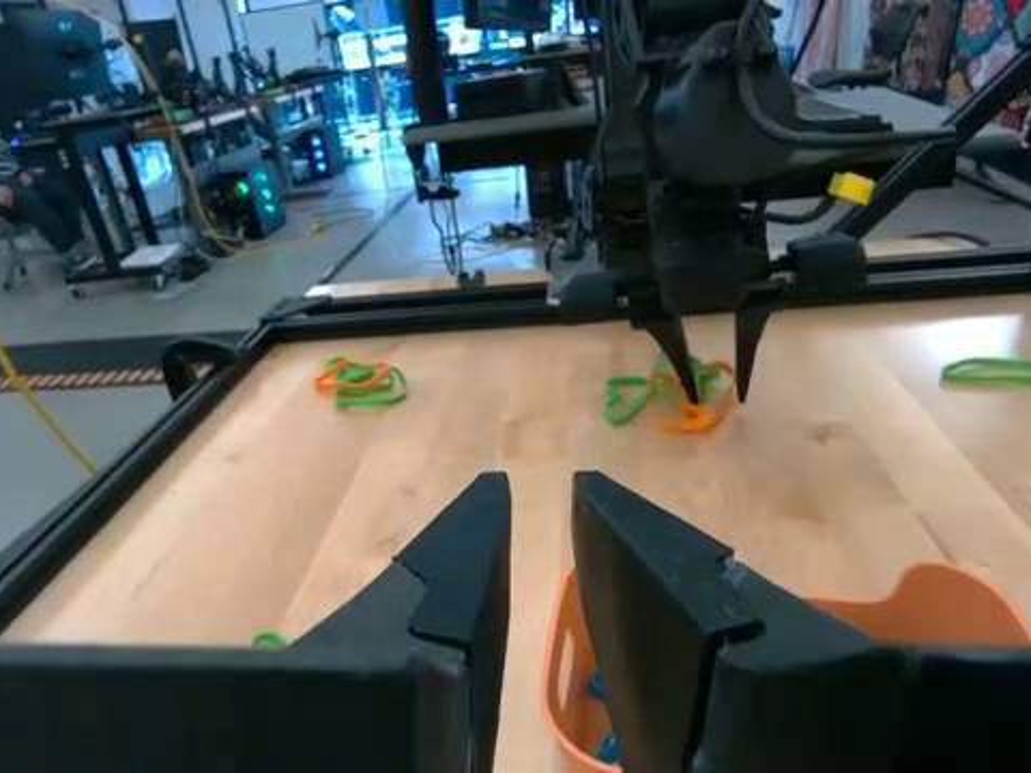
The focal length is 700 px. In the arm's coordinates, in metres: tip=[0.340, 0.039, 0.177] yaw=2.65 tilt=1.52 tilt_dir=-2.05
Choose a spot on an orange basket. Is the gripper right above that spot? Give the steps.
Orange basket: pixel (939, 610)
Going straight down, the gripper lands: below the image
Error right in the image ≈ 0.143 m
Error up in the image ≈ 0.110 m
Image right, in the arm's axes = (cos(yaw), sin(yaw)) = (cos(2.65), sin(2.65)) = (-0.882, 0.472)
Image up, in the arm's axes = (-sin(yaw), cos(yaw)) = (-0.472, -0.882)
Move = error right · image right + error up · image up = 0.143 · (-0.882, 0.472) + 0.110 · (-0.472, -0.882) = (-0.178, -0.030) m
Goal = tip + move = (0.340, 0.039) + (-0.178, -0.030) = (0.162, 0.009) m
Length of the move = √((-0.178)² + (-0.030)²) = 0.181 m
Lined up (within 0.02 m)? 0.181 ≥ 0.02, so no
